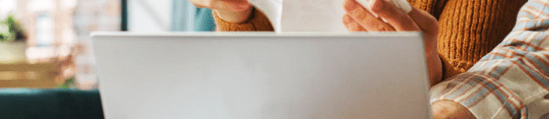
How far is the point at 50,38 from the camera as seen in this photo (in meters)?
3.40

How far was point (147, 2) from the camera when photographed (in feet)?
11.5

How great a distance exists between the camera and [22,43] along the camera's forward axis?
118 inches

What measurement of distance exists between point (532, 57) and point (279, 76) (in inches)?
19.0

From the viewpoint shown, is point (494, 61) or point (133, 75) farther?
point (494, 61)

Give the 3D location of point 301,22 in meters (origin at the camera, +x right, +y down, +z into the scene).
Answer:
(0.03, -0.04, 0.88)

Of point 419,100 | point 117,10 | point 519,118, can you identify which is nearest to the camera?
point 419,100

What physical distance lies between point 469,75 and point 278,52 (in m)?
0.42

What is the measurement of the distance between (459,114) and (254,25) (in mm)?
468

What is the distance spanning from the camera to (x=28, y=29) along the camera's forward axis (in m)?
3.34

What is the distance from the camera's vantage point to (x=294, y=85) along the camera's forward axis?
1.50 ft

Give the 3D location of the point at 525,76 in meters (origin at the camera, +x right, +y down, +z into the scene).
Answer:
(0.26, 0.02, 0.84)

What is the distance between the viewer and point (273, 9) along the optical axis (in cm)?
90

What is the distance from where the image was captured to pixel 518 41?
890 millimetres

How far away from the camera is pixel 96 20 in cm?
349

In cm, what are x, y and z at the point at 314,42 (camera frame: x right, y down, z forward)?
(2, -1, 44)

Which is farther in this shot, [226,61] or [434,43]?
[434,43]

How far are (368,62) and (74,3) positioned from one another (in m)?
3.12

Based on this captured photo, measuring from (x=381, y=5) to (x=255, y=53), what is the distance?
0.30m

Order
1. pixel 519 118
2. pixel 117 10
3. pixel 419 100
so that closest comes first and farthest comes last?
pixel 419 100, pixel 519 118, pixel 117 10

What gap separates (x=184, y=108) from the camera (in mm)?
501

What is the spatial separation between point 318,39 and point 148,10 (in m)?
3.13

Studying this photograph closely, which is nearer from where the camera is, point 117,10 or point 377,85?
point 377,85
